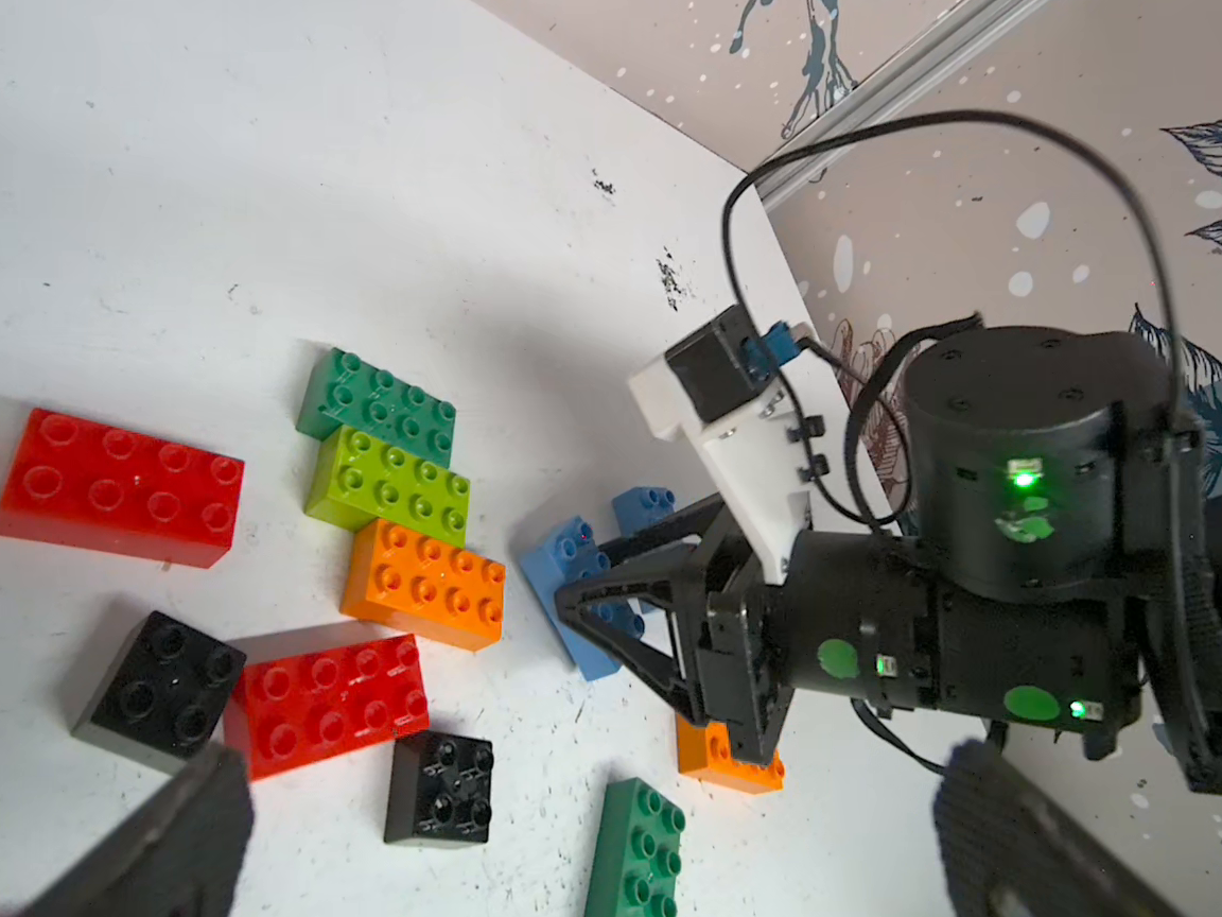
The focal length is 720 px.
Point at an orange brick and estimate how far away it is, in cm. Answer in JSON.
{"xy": [429, 588], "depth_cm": 28.1}
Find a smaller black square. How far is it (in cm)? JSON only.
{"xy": [442, 765], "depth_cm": 25.1}
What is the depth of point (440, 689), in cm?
28.9
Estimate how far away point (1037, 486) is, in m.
0.192
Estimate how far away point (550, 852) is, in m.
0.292
